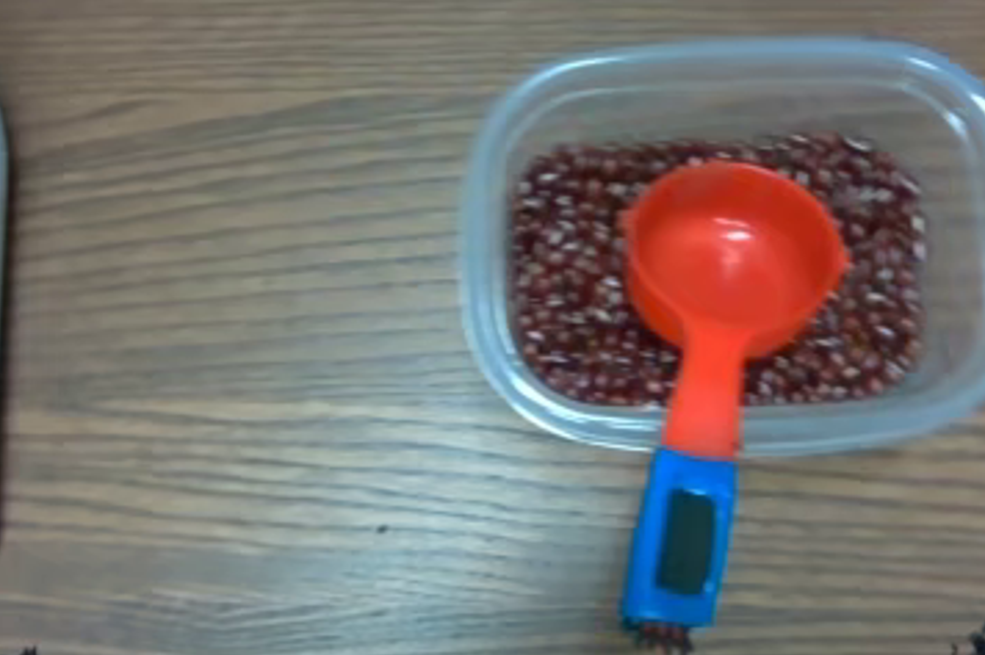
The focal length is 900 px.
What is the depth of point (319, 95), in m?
0.35
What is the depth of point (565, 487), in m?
0.32
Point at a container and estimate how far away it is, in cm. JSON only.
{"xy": [737, 89], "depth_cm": 27.5}
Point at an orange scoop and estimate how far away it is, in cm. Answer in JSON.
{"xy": [737, 247], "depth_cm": 30.0}
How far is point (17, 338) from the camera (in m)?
0.34
